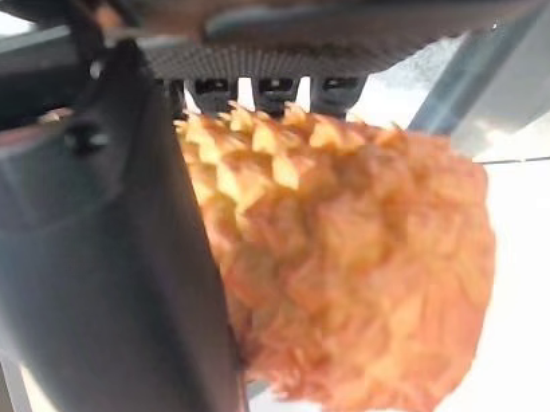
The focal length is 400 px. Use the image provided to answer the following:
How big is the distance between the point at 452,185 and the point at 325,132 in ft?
0.116

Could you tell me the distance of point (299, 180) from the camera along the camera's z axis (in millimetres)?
102

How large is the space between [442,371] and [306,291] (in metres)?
0.039

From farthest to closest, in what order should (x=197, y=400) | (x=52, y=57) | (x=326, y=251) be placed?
(x=326, y=251), (x=197, y=400), (x=52, y=57)

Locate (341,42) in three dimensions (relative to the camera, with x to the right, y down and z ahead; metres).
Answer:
(0.009, -0.024, 0.058)

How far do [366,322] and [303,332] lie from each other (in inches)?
0.56

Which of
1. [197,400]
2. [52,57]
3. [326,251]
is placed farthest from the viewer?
[326,251]

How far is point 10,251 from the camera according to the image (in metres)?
0.043

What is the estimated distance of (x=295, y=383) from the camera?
89mm

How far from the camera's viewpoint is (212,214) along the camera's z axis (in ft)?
0.320

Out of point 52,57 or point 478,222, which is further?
point 478,222

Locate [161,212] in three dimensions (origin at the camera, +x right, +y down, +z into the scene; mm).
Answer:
(-15, 1, 51)

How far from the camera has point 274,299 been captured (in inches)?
3.48

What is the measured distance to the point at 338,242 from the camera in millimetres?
93

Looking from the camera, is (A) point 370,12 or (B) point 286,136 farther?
(B) point 286,136

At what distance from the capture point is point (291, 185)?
102mm

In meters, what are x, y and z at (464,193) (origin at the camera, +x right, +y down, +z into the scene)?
(0.048, -0.003, 0.109)

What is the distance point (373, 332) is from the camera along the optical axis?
9.2 cm

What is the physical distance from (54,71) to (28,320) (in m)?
0.031

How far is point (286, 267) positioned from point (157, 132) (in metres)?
0.049

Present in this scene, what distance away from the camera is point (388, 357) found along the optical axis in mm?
93

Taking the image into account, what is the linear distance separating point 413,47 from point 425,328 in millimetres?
63

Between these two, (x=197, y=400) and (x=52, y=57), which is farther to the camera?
(x=197, y=400)
